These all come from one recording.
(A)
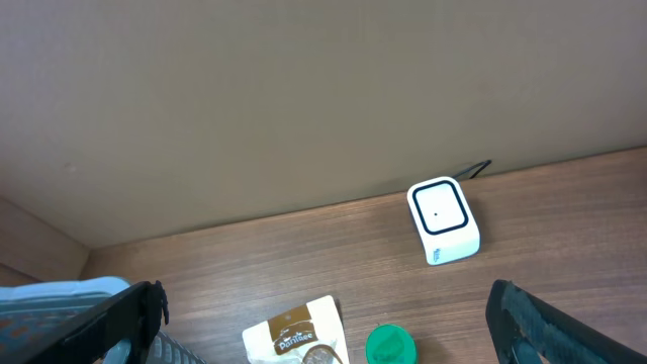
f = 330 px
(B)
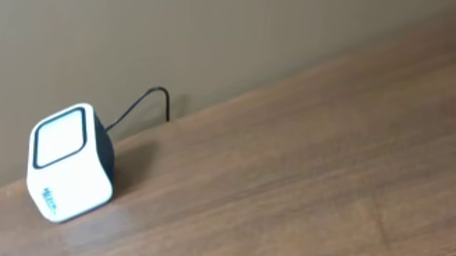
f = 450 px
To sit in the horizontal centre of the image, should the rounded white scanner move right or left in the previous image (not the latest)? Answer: left
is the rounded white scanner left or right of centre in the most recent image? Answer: left
